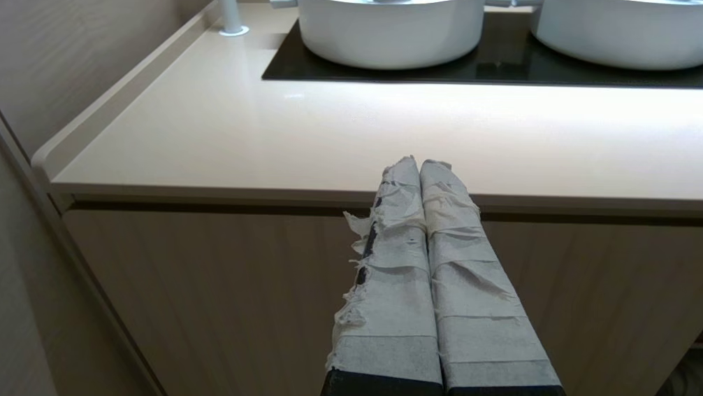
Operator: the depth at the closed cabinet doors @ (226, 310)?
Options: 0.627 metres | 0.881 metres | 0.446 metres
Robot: 0.627 metres
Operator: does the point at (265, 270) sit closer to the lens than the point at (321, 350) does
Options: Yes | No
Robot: Yes
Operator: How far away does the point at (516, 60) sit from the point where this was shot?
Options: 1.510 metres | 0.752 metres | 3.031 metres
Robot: 0.752 metres
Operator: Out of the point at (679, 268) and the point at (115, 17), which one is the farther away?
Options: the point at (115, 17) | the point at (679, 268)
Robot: the point at (115, 17)
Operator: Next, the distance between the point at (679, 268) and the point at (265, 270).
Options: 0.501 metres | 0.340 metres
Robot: 0.501 metres
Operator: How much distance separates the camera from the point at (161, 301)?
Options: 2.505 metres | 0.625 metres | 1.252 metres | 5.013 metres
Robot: 0.625 metres
